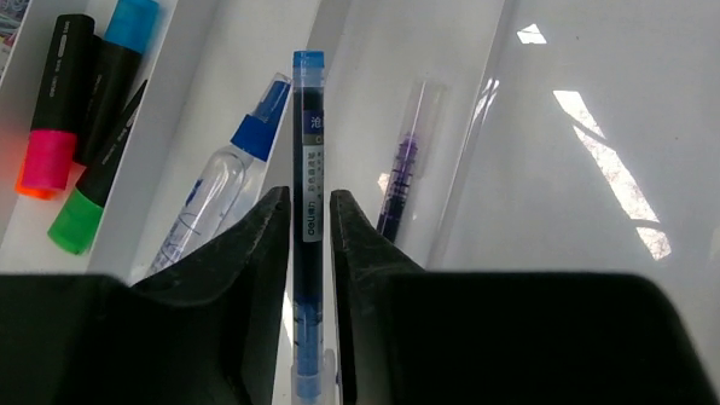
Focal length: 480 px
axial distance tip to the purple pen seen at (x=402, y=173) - 4.6 cm
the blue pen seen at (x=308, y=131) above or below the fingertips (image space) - above
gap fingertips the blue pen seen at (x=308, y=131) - 2.3 cm
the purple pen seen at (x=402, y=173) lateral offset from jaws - right: 4.0 cm
